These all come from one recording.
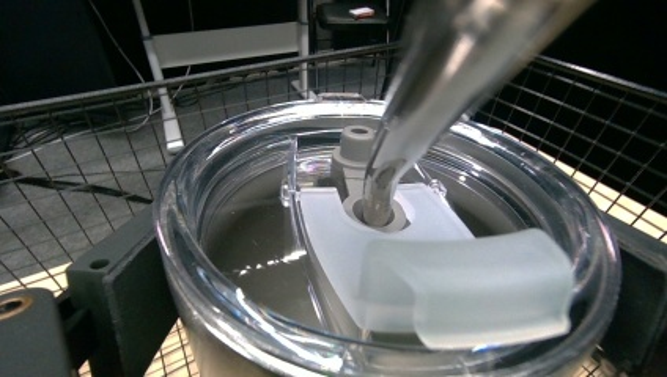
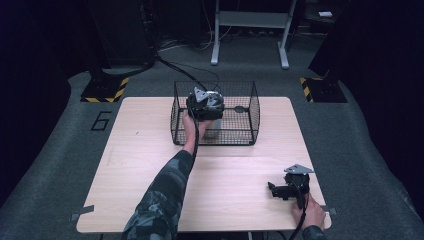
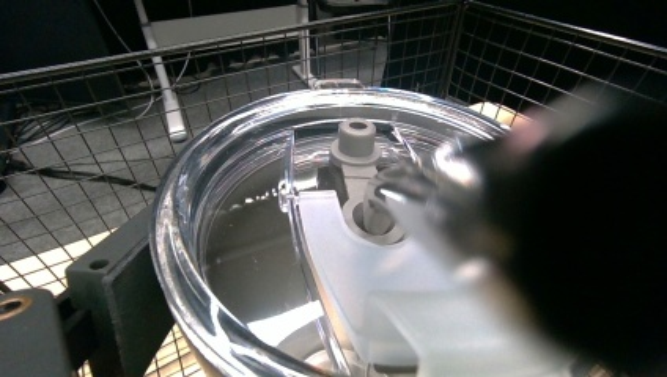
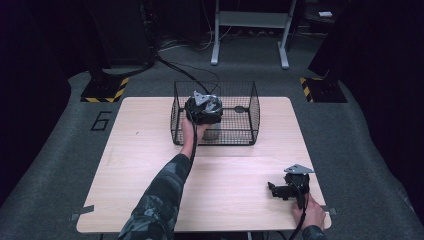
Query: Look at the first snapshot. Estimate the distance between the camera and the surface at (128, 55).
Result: Approx. 5.1 feet.
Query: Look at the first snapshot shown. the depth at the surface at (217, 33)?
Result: Approx. 5.2 feet.
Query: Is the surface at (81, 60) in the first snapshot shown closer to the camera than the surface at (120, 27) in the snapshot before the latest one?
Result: Yes.
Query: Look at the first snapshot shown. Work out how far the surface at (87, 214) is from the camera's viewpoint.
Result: Approx. 4.0 feet.
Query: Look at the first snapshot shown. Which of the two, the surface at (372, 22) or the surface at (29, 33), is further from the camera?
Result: The surface at (372, 22).
